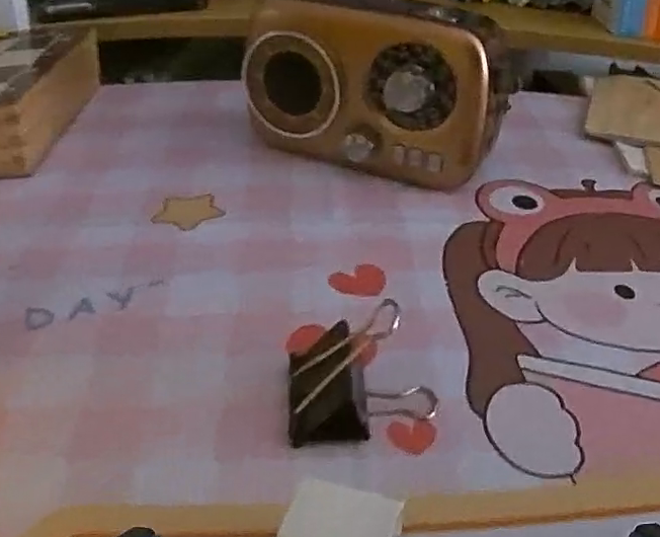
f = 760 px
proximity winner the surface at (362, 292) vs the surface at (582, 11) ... the surface at (362, 292)
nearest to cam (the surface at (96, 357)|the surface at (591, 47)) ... the surface at (96, 357)
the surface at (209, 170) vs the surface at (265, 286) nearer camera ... the surface at (265, 286)
